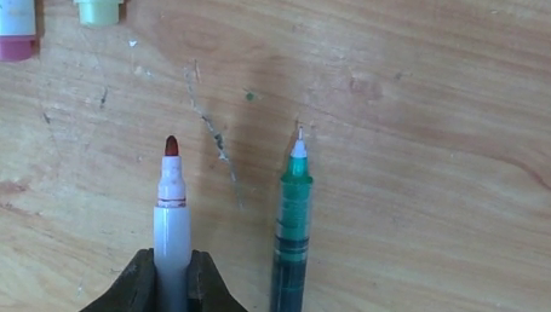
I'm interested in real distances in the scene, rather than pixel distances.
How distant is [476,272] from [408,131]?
0.049m

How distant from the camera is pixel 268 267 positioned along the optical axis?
16.0 centimetres

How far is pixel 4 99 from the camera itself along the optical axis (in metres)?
0.142

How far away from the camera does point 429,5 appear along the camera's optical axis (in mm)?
141

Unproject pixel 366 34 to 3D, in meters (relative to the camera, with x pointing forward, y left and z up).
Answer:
(0.142, -0.023, 0.031)

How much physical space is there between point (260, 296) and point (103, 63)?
8.5 cm

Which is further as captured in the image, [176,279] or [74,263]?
[74,263]

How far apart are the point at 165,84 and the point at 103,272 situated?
6.4cm

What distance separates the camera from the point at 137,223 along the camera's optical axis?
154mm

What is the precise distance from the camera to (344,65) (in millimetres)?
144

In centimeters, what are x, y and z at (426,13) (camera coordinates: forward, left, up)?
(14.2, -3.7, 3.6)

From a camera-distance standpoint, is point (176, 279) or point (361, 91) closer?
point (176, 279)

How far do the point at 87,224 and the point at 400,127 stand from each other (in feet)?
0.313

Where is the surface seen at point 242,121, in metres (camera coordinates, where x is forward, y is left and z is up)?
(0.147, 0.010, 0.009)

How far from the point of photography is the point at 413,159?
0.152 metres

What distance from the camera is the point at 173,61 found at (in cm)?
14.1

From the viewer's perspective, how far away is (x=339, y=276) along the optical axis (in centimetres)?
16.1

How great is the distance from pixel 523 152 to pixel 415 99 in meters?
0.034

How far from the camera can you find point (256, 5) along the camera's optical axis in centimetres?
13.9

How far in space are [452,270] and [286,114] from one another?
6.9 centimetres

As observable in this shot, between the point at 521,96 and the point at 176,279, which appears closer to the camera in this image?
the point at 176,279
